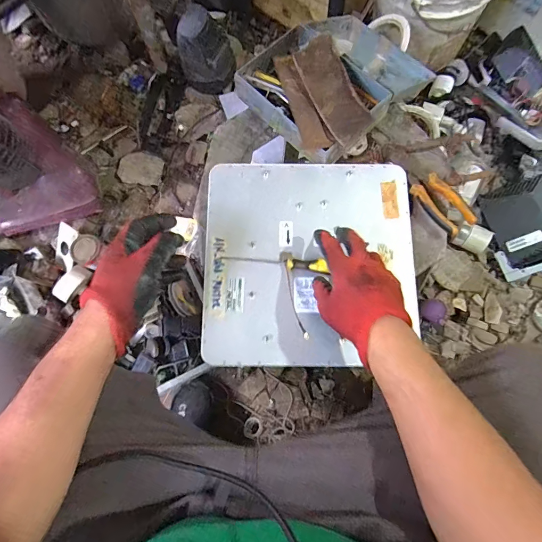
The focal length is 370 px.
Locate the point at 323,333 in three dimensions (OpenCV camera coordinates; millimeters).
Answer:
(75, 87, 523)

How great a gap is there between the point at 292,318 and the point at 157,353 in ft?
1.29

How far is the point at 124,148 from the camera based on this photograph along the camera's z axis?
1.05 metres

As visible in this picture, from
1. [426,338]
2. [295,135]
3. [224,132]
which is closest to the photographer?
[295,135]

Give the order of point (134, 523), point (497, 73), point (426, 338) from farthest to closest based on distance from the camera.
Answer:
point (497, 73) → point (426, 338) → point (134, 523)

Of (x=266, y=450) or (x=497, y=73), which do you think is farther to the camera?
(x=497, y=73)

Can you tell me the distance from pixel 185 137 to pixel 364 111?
65.4 centimetres

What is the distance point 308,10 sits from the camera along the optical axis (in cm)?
101.6

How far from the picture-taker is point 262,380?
86.3 cm

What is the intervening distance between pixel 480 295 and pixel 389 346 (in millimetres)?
659

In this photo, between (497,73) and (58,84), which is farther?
(58,84)

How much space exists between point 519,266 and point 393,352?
0.70 meters

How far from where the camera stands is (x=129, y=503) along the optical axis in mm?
361

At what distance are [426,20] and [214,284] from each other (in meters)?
0.81

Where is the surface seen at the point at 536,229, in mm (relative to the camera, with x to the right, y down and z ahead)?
(627, -99, 876)

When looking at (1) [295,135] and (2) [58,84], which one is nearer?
(1) [295,135]

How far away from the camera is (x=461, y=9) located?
838mm

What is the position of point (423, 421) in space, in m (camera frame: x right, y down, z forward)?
(0.137, 0.136, 0.335)

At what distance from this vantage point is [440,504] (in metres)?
0.32

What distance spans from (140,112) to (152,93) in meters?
0.07

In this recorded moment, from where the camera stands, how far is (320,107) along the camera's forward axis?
22.50 inches

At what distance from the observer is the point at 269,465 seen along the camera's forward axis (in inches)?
14.95

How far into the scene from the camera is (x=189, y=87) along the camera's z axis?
110.7 centimetres
